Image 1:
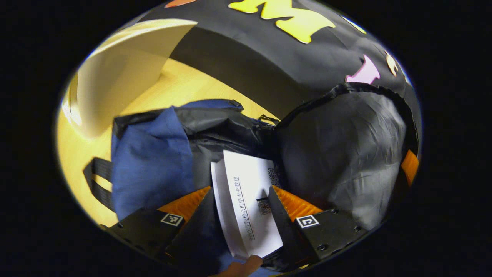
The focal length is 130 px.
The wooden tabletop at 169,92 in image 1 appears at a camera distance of 0.209 m.
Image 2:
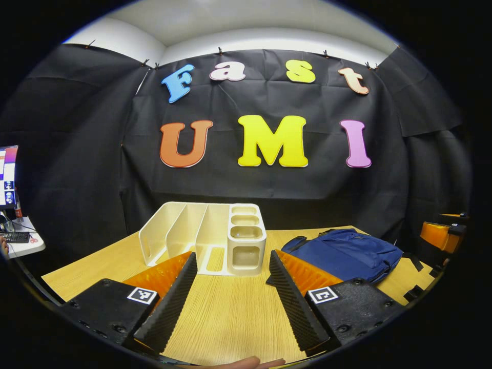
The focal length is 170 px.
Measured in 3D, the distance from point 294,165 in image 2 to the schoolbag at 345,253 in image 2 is 0.506 m.
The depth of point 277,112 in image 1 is 0.450 m.
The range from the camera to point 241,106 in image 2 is 0.780 m.
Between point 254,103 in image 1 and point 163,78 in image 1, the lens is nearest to point 163,78 in image 1.
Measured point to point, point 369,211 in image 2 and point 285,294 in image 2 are 0.815 m apart.
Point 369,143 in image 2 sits 0.656 m from the camera.
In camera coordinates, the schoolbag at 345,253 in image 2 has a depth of 0.381 m.
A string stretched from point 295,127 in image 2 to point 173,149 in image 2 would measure 0.642 m.
